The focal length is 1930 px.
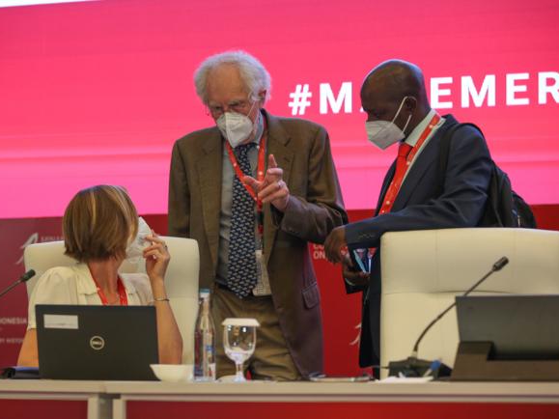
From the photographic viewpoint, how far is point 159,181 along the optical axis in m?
9.73

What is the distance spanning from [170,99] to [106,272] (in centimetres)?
426

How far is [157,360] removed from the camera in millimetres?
4404

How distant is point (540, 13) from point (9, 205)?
300 centimetres

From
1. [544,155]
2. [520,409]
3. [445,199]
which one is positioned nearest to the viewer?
[520,409]

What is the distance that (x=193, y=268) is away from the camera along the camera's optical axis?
5.94 m

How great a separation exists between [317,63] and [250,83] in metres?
2.94

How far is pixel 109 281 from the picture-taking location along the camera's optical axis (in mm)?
5624

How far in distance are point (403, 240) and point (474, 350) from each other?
147 cm

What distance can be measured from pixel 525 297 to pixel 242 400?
640 millimetres

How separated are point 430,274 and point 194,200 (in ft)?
4.26

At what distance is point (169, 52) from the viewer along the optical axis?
9894 mm

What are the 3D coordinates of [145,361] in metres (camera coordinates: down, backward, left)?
(0.35, -4.38, 0.30)

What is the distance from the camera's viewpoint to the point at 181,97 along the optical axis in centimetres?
978

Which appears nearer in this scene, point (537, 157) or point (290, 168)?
point (290, 168)

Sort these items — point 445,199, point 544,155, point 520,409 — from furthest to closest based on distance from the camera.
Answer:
1. point 544,155
2. point 445,199
3. point 520,409

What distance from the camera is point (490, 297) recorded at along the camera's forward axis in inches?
160

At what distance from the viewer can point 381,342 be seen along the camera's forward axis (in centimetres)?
553

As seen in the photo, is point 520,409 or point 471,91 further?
point 471,91

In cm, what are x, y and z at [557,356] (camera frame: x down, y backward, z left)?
(31, -400, -58)

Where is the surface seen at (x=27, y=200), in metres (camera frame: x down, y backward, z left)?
(-0.05, -10.09, 1.32)

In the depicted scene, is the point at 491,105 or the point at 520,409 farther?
the point at 491,105

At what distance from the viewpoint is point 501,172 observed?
6168 millimetres
